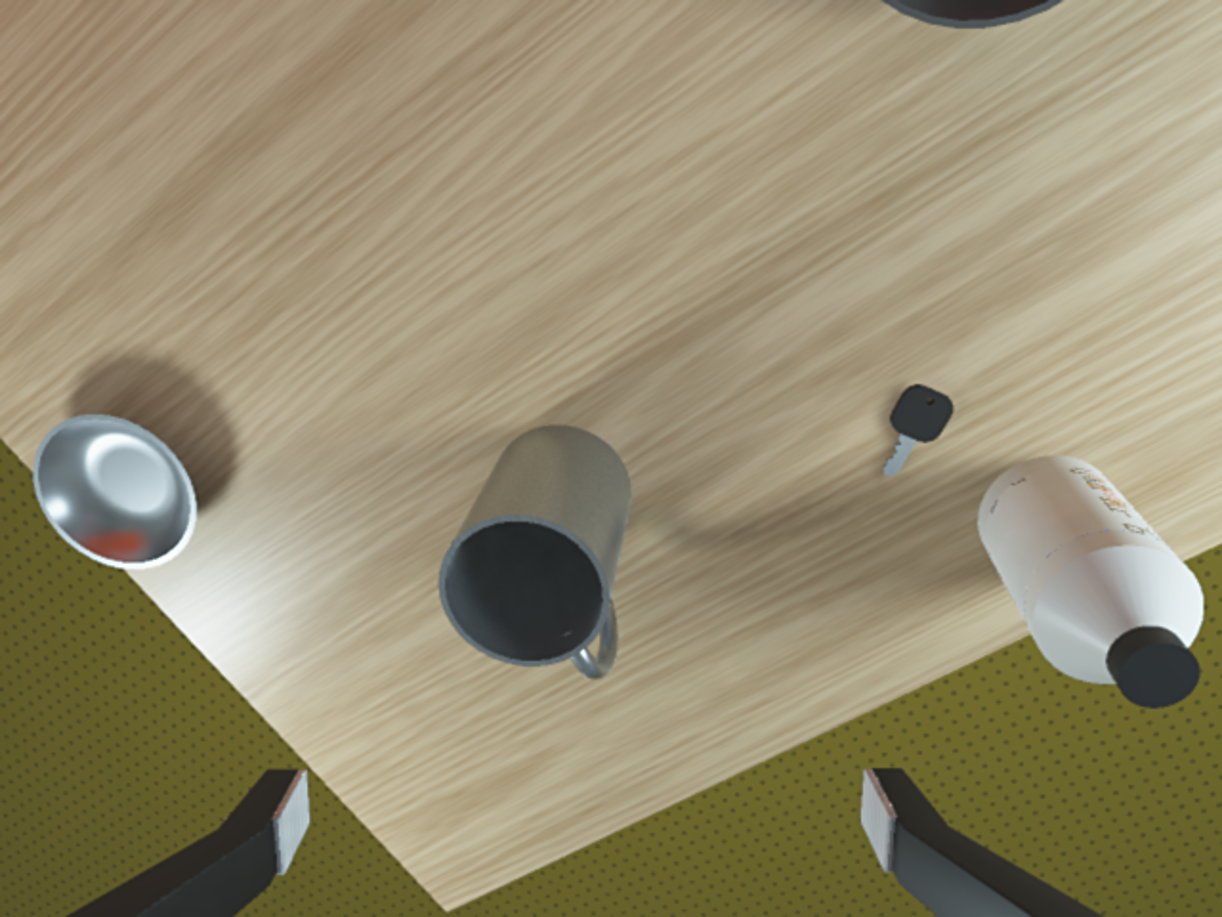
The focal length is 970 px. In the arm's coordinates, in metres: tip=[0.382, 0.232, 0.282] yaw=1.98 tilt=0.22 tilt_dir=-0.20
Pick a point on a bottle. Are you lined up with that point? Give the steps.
Bottle: at (1093, 579)
Going straight down, the gripper lands at: (677, 308)
Error right in the picture ≈ 0.180 m
Error up in the picture ≈ -0.080 m
Picture right, in the arm's axes = (cos(yaw), sin(yaw)) = (cos(1.98), sin(1.98)) = (-0.398, 0.917)
Picture up, in the arm's axes = (-sin(yaw), cos(yaw)) = (-0.917, -0.398)
Move = error right · picture right + error up · picture up = 0.180 · (-0.398, 0.917) + (-0.080) · (-0.917, -0.398) = (0.002, 0.197) m
Goal = tip + move = (0.382, 0.232) + (0.002, 0.197) = (0.384, 0.429) m
Distance to move = √(0.002² + 0.197²) = 0.197 m
Lined up (within 0.02 m)? 0.197 ≥ 0.02, so no
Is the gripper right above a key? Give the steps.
Key: at (917, 421)
Going straight down, the gripper lands at: (677, 308)
Error right in the picture ≈ 0.124 m
Error up in the picture ≈ -0.051 m
Picture right, in the arm's axes = (cos(yaw), sin(yaw)) = (cos(1.98), sin(1.98)) = (-0.398, 0.917)
Picture up, in the arm's axes = (-sin(yaw), cos(yaw)) = (-0.917, -0.398)
Move = error right · picture right + error up · picture up = 0.124 · (-0.398, 0.917) + (-0.051) · (-0.917, -0.398) = (-0.003, 0.134) m
Goal = tip + move = (0.382, 0.232) + (-0.003, 0.134) = (0.379, 0.366) m
Distance to move = √((-0.003)² + 0.134²) = 0.134 m
Lined up (within 0.02 m)? 0.134 ≥ 0.02, so no
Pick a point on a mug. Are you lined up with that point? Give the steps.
Mug: at (537, 568)
Going straight down, the gripper lands at: (677, 308)
Error right in the picture ≈ -0.069 m
Error up in the picture ≈ -0.138 m
Picture right, in the arm's axes = (cos(yaw), sin(yaw)) = (cos(1.98), sin(1.98)) = (-0.398, 0.917)
Picture up, in the arm's axes = (-sin(yaw), cos(yaw)) = (-0.917, -0.398)
Move = error right · picture right + error up · picture up = -0.069 · (-0.398, 0.917) + (-0.138) · (-0.917, -0.398) = (0.154, -0.008) m
Goal = tip + move = (0.382, 0.232) + (0.154, -0.008) = (0.536, 0.224) m
Distance to move = √(0.154² + (-0.008)²) = 0.154 m
Lined up (within 0.02 m)? 0.154 ≥ 0.02, so no
